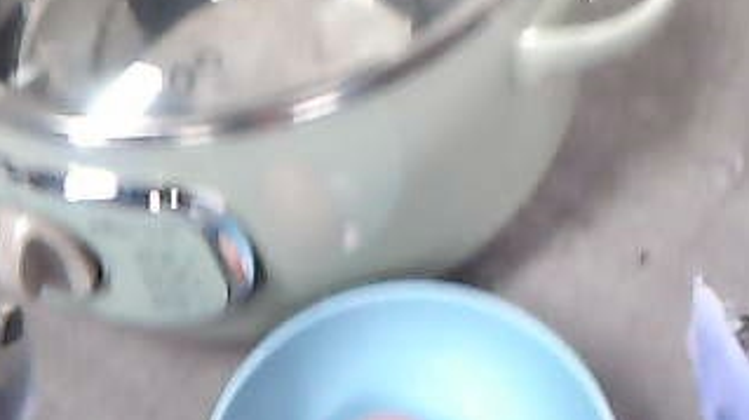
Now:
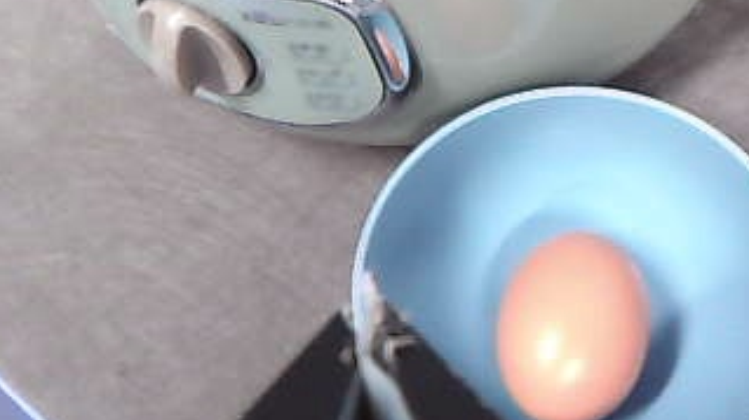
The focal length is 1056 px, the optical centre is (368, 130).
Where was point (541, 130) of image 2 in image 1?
[381, 326]
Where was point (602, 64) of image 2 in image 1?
[437, 260]
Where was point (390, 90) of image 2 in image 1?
[235, 294]
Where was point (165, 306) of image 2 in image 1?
out of view
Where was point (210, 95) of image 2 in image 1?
[55, 298]
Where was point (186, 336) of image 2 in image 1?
out of view
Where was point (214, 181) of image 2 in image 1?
[59, 380]
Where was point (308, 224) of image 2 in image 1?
out of view
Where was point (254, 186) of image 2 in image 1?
[100, 384]
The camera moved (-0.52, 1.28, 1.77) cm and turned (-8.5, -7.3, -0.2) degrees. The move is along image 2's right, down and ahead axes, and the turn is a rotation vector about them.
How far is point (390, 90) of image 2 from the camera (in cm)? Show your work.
In image 1: (235, 294)
Lens distortion: small
Without the rotation = (235, 294) rotated by (8.5, 7.3, 0.2) degrees = (371, 135)
Parallax in y = 135 - 90 = 45 px
Pixels from centre = 135 - 130 = 5 px
Depth = (focal length * move down - pixels from centre * move ahead) / parallax = (1056 * 1.28 - 5 * 1.77) / 45 = (1351.68 - 8.85) / 45 = 1342.83 / 45 = 29.8 cm
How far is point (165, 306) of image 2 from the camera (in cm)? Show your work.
In image 1: out of view, so can't triangulate
Depth ≈ 36.8 cm
